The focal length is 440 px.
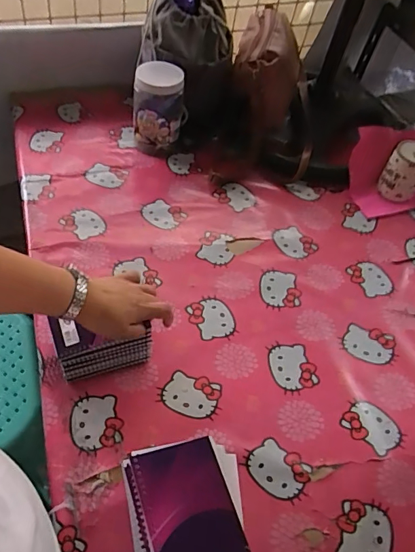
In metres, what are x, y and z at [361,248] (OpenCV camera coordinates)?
(0.290, -0.048, 0.890)

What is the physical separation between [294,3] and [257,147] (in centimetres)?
43.7

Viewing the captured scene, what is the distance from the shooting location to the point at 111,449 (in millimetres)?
583

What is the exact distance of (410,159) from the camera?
94.6 centimetres

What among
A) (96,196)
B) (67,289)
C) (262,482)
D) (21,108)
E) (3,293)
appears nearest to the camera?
(3,293)

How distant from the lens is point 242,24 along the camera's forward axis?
1169 mm

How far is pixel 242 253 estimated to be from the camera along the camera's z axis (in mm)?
844

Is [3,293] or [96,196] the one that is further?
[96,196]

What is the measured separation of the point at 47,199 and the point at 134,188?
0.177m

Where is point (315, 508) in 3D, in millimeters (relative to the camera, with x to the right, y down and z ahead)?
(141, 309, 575)

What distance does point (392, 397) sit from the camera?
69.7 cm

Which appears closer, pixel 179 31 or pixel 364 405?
pixel 364 405

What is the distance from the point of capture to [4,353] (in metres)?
0.784

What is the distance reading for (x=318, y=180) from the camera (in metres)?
1.003

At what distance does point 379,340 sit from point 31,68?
921 mm

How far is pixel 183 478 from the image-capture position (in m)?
0.396

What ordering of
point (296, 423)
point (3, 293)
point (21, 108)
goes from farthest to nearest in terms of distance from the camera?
point (21, 108) → point (296, 423) → point (3, 293)

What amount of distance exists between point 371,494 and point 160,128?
757 mm

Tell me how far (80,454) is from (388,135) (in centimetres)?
89.5

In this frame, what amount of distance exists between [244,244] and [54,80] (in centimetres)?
60.3

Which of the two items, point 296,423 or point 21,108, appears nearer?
point 296,423

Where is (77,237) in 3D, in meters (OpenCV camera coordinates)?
(-0.245, -0.070, 0.821)

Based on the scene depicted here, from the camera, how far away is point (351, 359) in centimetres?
73.5
